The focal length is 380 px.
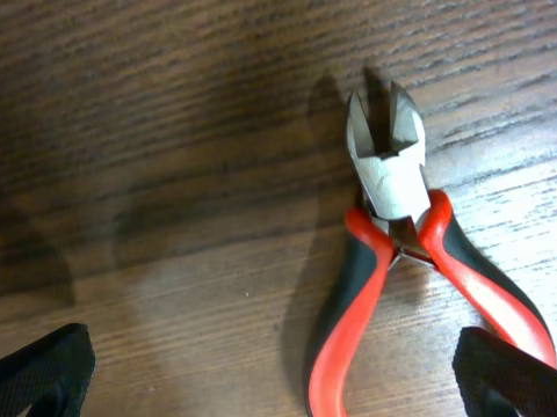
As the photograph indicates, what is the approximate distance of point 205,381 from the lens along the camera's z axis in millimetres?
122

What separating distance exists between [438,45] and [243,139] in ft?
0.156

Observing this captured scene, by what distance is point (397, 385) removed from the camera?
0.123 meters

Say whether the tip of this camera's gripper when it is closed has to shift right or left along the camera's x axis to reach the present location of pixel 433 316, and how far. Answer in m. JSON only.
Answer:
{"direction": "right", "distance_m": 0.047}

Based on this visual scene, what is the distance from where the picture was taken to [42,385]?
7.5 centimetres

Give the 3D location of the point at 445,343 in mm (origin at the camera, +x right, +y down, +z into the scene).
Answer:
(51, 41, 116)

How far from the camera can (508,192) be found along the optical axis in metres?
0.095

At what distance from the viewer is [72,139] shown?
0.089 metres

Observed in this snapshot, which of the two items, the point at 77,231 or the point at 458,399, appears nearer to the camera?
the point at 77,231

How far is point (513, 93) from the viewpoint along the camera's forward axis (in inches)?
3.36

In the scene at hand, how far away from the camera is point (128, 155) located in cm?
9.1

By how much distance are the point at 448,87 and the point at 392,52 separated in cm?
1.5

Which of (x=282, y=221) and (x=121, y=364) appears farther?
(x=121, y=364)

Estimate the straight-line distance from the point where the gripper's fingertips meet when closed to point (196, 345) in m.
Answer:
0.033

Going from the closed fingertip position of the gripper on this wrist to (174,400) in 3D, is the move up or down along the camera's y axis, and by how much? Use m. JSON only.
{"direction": "down", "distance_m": 0.030}

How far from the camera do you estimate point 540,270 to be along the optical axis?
105mm

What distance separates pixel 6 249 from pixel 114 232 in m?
0.032

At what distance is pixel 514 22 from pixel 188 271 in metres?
0.098

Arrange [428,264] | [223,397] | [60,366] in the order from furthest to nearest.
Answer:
1. [223,397]
2. [428,264]
3. [60,366]

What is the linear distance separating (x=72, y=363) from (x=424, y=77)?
0.104m

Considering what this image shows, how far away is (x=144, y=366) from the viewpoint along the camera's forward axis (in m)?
0.120

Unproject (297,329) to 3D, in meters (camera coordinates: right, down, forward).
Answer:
(0.006, 0.036, 0.113)

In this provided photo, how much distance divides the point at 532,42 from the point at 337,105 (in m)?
0.043

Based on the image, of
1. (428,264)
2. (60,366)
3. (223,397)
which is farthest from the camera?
(223,397)

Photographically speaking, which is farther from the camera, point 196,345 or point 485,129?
point 196,345

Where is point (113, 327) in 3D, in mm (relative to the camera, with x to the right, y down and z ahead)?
(-50, 36, 113)

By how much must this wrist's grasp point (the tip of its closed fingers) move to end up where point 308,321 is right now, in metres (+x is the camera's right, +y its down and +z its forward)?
(0.010, -0.001, 0.017)
